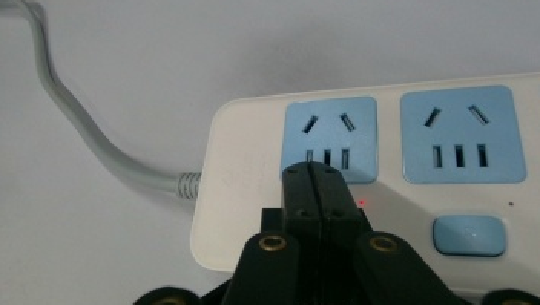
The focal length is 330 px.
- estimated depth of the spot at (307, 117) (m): 0.126
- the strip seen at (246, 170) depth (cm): 12.5
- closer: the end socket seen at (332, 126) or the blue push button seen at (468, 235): blue push button
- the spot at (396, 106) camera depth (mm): 116
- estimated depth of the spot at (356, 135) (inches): 4.6
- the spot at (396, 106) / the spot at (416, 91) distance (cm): 0.9
